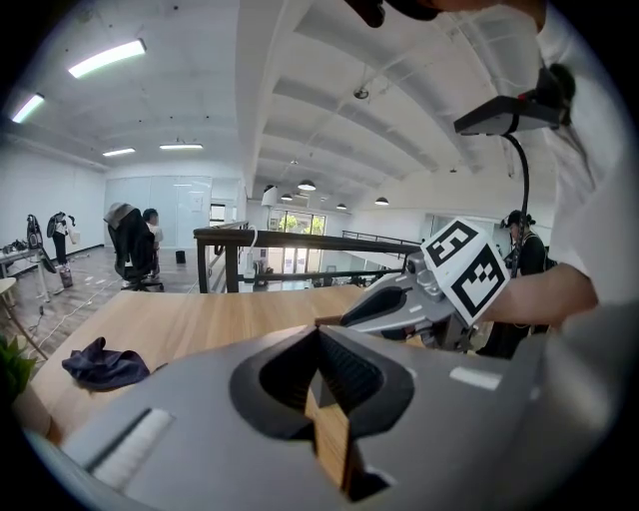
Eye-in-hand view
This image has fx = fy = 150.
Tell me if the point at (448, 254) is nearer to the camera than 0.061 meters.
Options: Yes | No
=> No
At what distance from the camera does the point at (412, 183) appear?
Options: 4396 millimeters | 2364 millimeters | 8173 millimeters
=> 4396 millimeters
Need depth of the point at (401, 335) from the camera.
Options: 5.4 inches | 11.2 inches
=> 5.4 inches
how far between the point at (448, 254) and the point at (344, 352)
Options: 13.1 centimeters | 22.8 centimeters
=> 13.1 centimeters
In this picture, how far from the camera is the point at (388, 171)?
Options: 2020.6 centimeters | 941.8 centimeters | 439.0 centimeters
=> 439.0 centimeters
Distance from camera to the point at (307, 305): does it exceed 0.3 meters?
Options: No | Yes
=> Yes
